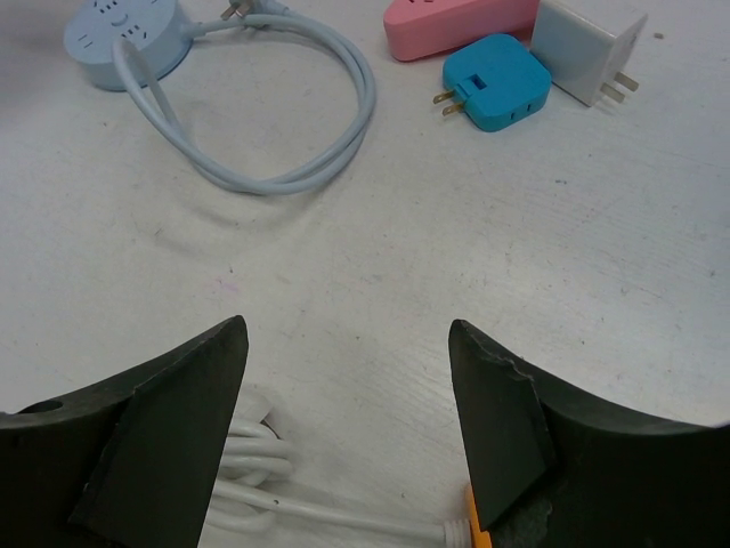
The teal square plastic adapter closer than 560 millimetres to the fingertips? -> yes
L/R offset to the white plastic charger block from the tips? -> right 139 millimetres
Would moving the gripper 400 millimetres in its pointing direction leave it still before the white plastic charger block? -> no
